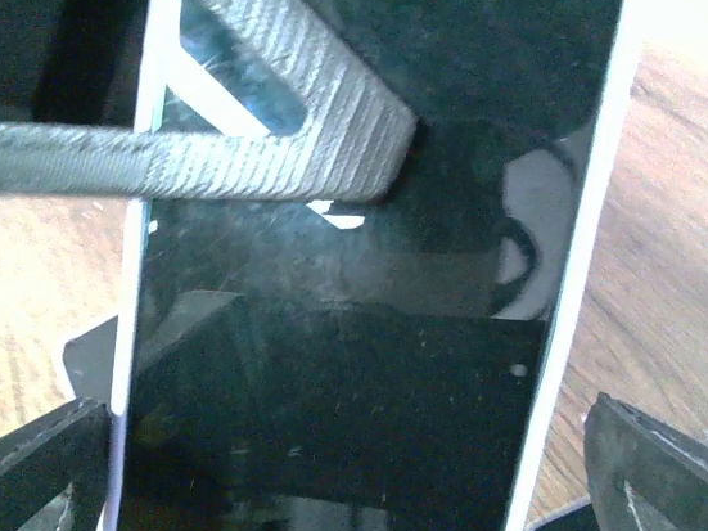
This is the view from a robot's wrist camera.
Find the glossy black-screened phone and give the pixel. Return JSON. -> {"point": [359, 367]}
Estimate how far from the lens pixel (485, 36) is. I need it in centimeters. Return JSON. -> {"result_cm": 7.5}
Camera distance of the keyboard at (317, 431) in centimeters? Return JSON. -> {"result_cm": null}
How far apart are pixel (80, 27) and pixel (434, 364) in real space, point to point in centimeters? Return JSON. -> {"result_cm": 8.7}
